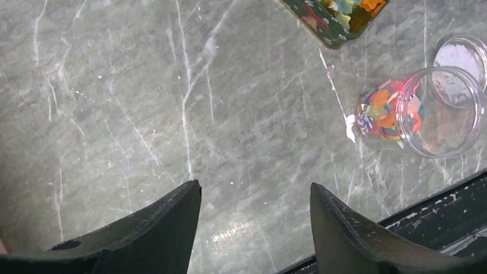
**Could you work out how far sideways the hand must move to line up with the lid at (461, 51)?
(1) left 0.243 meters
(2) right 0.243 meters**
(2) right 0.243 meters

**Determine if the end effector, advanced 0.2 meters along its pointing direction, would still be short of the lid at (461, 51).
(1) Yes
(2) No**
(1) Yes

